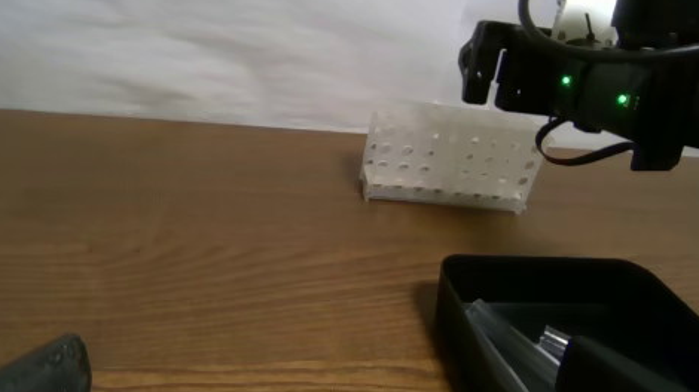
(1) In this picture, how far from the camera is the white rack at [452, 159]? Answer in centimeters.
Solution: 49.7 cm.
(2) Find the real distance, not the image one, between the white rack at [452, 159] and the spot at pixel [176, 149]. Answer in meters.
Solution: 0.307 m.
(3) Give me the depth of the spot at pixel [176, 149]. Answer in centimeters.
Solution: 54.2 cm.
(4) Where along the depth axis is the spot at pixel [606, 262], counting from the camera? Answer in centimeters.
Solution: 39.9 cm.
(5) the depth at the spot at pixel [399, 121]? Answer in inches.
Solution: 18.8 in.
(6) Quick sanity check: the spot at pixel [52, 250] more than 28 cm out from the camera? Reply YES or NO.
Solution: YES.
